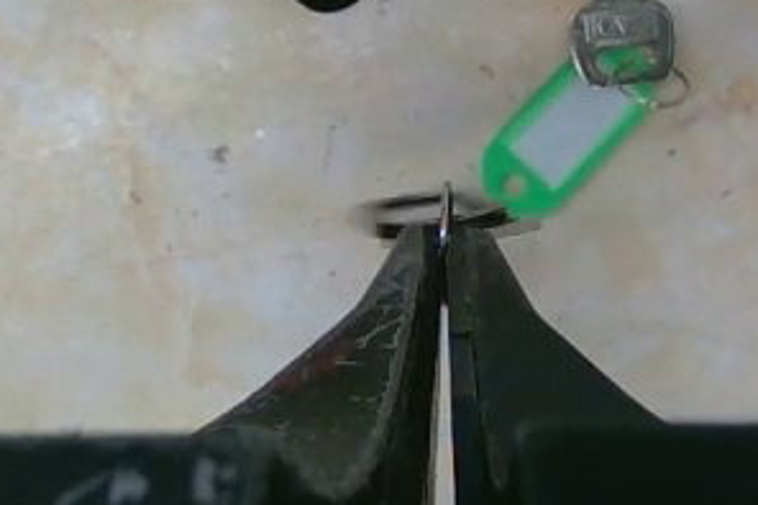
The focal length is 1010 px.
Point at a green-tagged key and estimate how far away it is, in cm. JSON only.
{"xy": [562, 144], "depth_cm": 23.6}
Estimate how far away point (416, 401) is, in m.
0.086
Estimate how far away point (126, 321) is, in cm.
23.0
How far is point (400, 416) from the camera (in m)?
0.081
